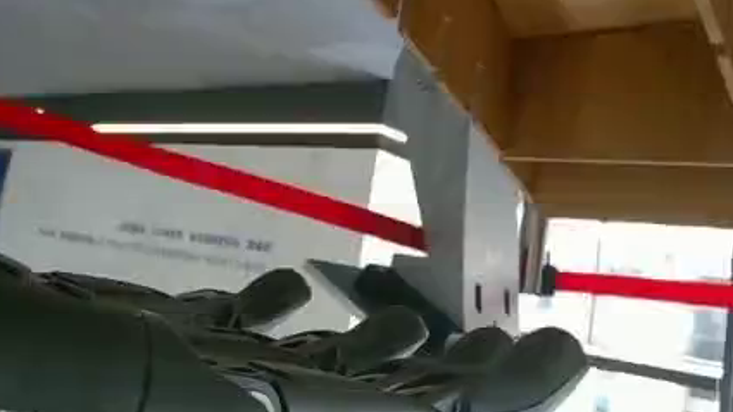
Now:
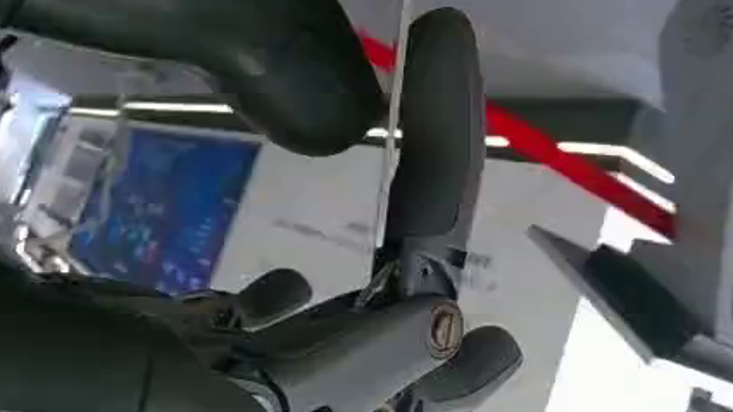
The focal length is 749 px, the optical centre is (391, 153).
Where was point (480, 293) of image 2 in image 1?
hidden
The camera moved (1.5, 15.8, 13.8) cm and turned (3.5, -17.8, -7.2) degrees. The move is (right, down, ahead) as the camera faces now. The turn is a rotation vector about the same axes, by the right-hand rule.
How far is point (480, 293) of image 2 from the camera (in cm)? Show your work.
Same point in image 1: hidden, so can't triangulate
Estimated depth ~ 323.4 cm
